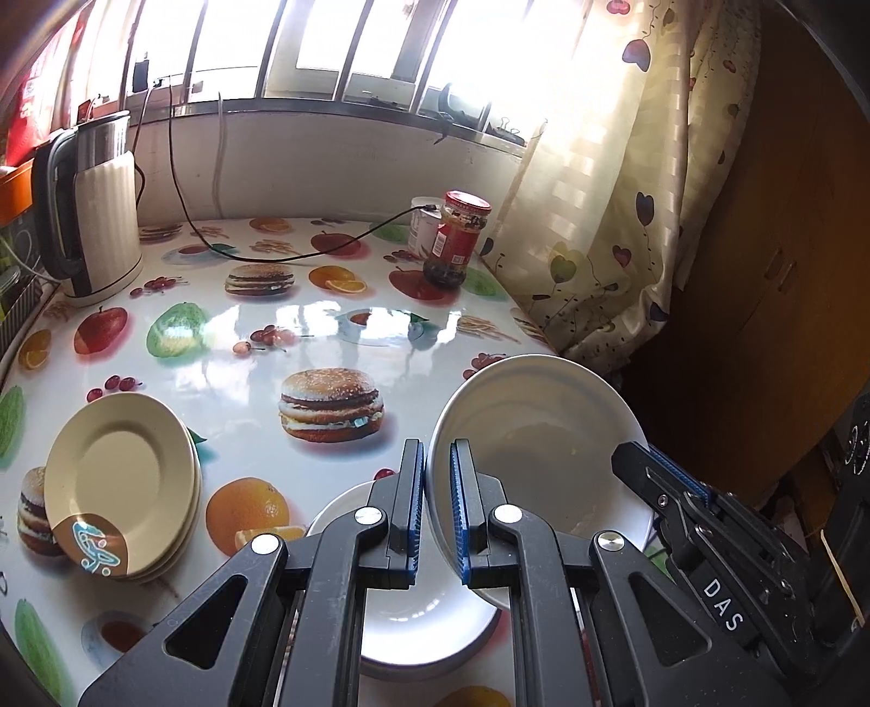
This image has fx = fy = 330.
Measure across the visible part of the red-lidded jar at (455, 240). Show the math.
Real size ≈ 5.5 cm
Opposite edges: (437, 234), (474, 247)
Size in the image = √((474 - 437)² + (247 - 234)²) = 39 px
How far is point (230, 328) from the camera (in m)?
0.31
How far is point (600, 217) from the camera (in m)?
0.49
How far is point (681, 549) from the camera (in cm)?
7.4
